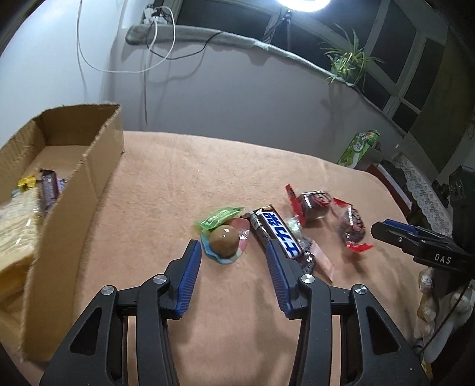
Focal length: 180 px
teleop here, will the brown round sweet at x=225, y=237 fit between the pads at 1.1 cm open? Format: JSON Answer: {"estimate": false}
